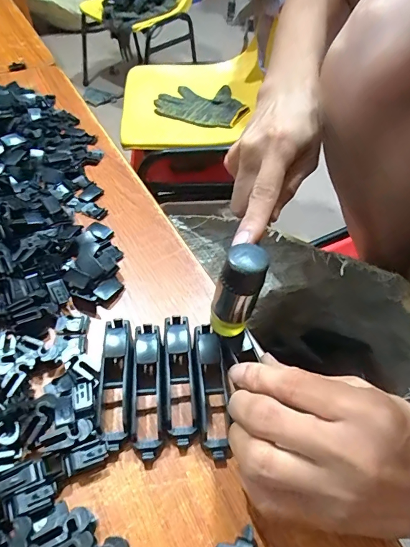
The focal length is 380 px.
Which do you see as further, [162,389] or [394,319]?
[394,319]

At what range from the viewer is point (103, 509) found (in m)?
0.187

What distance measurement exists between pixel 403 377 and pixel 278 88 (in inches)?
11.54

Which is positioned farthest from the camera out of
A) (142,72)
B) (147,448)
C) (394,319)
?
(142,72)

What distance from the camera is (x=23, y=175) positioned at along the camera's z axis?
1.093 ft

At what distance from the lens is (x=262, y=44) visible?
0.846 meters

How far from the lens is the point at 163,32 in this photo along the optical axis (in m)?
1.605

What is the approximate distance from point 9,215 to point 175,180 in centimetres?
54.6

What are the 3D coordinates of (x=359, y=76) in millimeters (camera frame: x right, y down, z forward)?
(93, -119, 230)

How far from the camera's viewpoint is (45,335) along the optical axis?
0.242m

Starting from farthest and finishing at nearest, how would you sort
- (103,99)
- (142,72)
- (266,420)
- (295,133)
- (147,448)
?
(103,99) → (142,72) → (295,133) → (147,448) → (266,420)

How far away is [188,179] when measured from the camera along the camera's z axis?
811 mm

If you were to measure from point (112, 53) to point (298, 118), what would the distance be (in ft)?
7.086

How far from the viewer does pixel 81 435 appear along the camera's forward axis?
19.8 cm

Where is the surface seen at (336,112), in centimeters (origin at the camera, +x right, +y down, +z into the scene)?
(8.7, -10.7, 25.3)

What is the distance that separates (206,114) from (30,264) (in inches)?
26.75

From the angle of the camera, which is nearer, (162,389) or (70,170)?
(162,389)

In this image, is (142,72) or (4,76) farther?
(142,72)

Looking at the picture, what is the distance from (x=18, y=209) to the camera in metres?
0.297

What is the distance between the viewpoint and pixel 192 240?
402 mm

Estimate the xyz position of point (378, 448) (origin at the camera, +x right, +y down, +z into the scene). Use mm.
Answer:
(69, 70, 152)

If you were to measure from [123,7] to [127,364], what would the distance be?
1766mm

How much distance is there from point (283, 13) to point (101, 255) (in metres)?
0.284
